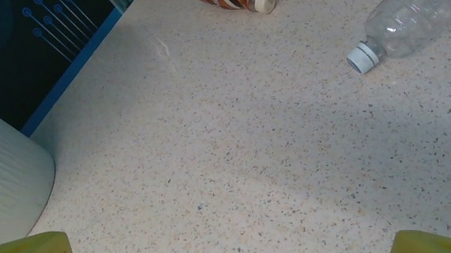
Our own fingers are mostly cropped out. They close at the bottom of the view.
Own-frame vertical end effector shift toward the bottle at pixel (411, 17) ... up
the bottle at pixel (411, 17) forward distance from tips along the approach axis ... 28 centimeters
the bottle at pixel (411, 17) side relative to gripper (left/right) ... right
